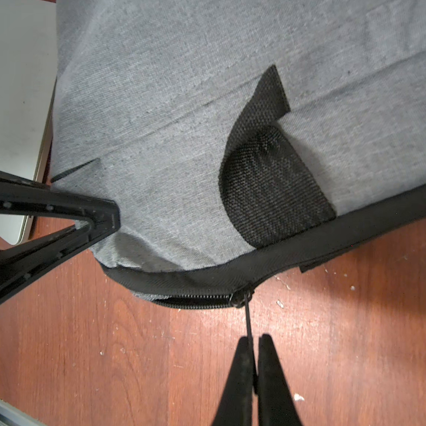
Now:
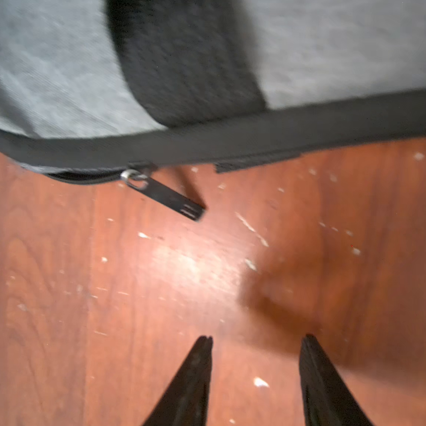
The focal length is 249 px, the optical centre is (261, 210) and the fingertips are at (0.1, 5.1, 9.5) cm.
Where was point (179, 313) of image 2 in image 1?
[233, 345]
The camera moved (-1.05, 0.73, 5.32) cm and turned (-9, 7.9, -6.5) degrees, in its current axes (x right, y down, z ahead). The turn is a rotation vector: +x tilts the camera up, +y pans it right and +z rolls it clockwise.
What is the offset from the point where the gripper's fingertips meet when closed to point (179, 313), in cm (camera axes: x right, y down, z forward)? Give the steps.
In image 1: (233, 345)
Lens distortion: small, but non-square pixels can throw off triangulation
Estimated depth ≈ 12.4 cm
Right of the camera ≈ -4.1 cm
Down from the camera ≈ 4.8 cm
From the fingertips = (right, down, depth) − fingertips = (-4.1, 4.8, 12.4) − (0.1, 5.1, 9.5) = (-4.2, -0.3, 2.9) cm
Is that point where the fingertips would close? no
